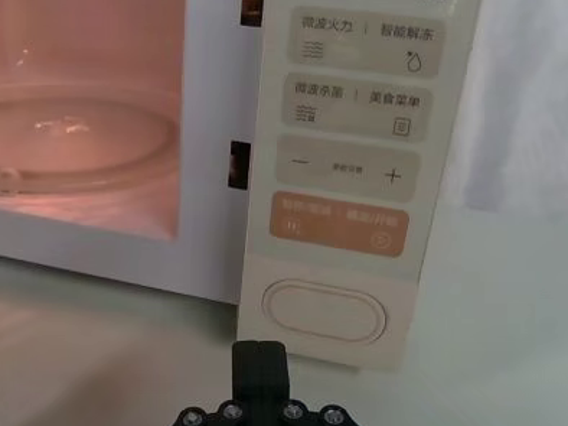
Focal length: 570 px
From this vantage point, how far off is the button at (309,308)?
26.3 cm

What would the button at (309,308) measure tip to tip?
5.7 cm

